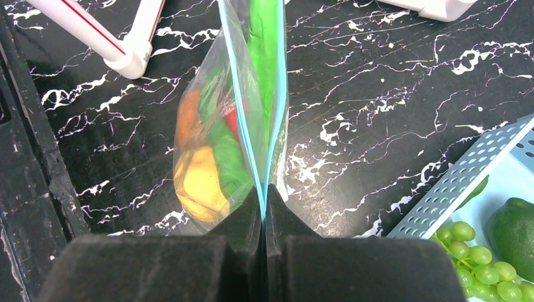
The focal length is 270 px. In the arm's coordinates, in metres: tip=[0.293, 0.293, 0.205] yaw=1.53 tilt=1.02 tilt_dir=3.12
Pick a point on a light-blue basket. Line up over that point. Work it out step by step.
Light-blue basket: pixel (499, 156)
Where the gripper would land: (268, 192)
Offset right in the image ~ 0.215 m
Offset up in the image ~ 0.030 m
Image right, in the arm's axes = (cos(yaw), sin(yaw)) = (cos(1.53), sin(1.53)) = (0.041, 0.999)
Image up, in the arm's axes = (-sin(yaw), cos(yaw)) = (-0.999, 0.041)
Move = offset right * image right + offset up * image up = 0.215 * (0.041, 0.999) + 0.030 * (-0.999, 0.041) = (-0.021, 0.216) m
Goal = tip + move = (0.293, 0.293) + (-0.021, 0.216) = (0.272, 0.509) m
Distance to move = sqrt((-0.021)**2 + 0.216**2) = 0.217 m
Lined up already (within 0.02 m)? 0.217 >= 0.02, so no
